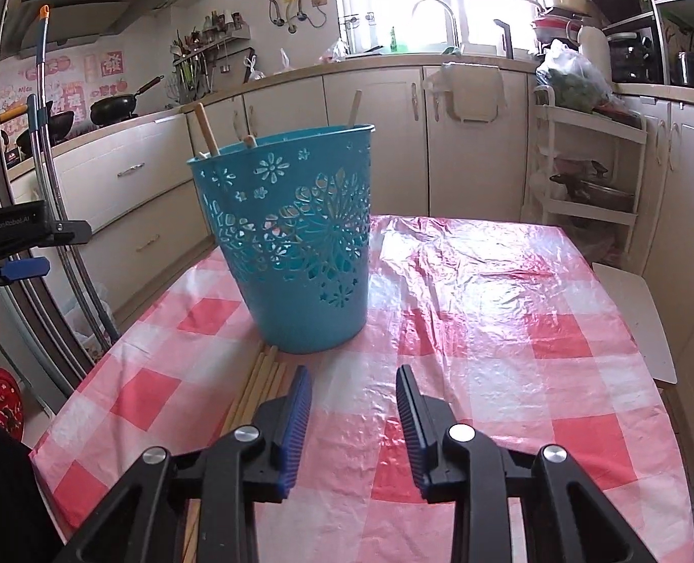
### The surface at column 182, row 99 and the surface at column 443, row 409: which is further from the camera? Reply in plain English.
The surface at column 182, row 99, I'd say.

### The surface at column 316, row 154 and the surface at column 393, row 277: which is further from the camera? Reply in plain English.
The surface at column 393, row 277, I'd say.

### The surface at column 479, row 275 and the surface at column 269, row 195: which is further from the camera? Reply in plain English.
The surface at column 479, row 275, I'd say.

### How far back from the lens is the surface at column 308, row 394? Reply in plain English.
I'd say 11.0 centimeters.

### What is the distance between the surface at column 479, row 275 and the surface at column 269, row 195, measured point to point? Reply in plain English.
Straight line: 23.2 centimeters.

